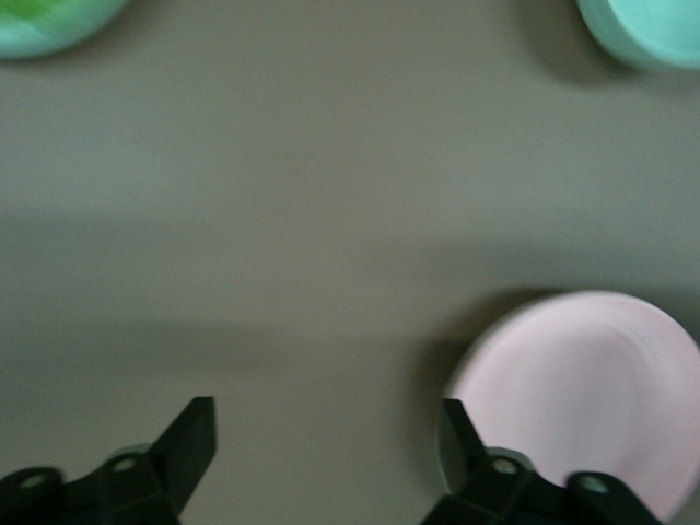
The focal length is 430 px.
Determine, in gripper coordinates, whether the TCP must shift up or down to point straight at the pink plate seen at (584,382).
down

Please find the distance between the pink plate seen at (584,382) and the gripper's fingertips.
~228 millimetres

